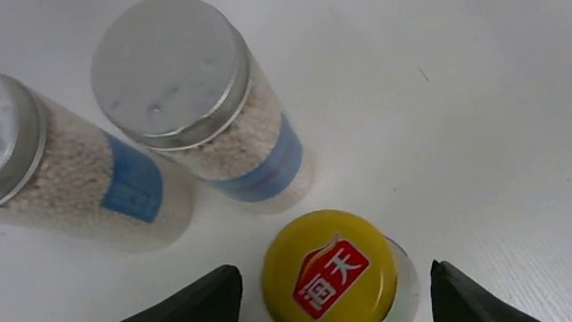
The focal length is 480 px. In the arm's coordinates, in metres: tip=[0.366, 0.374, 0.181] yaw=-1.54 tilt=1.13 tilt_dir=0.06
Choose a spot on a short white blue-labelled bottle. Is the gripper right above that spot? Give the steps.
Short white blue-labelled bottle: at (177, 79)
Going straight down, the gripper lands at: (335, 275)
Gap right in the picture ≈ -0.056 m
Gap up in the picture ≈ 0.071 m
Picture right, in the arm's axes = (cos(yaw), sin(yaw)) = (cos(-1.54), sin(-1.54)) = (0.031, -1.000)
Picture up, in the arm's axes = (-sin(yaw), cos(yaw)) = (1.000, 0.031)
Move = gap right · picture right + gap up · picture up = -0.056 · (0.031, -1.000) + 0.071 · (1.000, 0.031) = (0.069, 0.058) m
Target = tip + move = (0.366, 0.374) + (0.069, 0.058) = (0.435, 0.432) m
Length of the move = √(0.069² + 0.058²) = 0.090 m
Lined up (within 0.02 m)? 0.090 ≥ 0.02, so no
